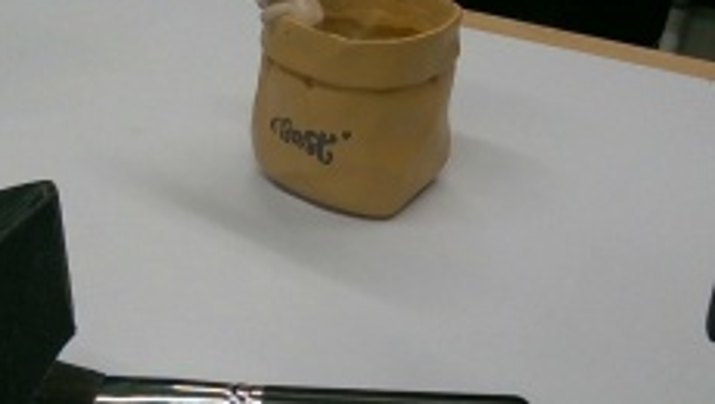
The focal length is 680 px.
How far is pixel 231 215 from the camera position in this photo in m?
0.274

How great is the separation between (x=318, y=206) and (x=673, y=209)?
14.9 cm

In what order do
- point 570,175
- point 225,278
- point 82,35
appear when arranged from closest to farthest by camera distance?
point 225,278
point 570,175
point 82,35

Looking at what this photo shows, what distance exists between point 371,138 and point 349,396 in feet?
0.341

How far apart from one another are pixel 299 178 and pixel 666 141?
0.193m

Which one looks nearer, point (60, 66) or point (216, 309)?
point (216, 309)

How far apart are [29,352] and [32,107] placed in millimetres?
312

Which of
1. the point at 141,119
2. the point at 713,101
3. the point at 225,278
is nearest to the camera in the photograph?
the point at 225,278

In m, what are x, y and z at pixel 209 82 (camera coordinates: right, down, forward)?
(-0.085, -0.069, 0.386)

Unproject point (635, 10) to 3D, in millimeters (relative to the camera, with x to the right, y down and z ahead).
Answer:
(693, -478, 1696)

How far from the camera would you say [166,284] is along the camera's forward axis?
0.237 m

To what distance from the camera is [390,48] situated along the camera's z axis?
23.4cm

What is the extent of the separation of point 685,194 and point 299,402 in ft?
0.675

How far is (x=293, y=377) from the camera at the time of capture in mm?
204

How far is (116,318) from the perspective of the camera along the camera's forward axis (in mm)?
222

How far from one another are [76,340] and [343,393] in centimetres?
9.0

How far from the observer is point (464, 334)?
222 mm

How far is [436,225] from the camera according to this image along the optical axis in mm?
273

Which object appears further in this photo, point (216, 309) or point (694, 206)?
point (694, 206)

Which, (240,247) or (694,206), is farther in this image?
(694,206)

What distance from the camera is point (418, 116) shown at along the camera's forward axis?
25.9 centimetres

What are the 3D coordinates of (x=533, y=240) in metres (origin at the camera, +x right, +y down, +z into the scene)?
(0.068, 0.015, 0.267)

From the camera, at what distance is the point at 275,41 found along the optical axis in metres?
0.252
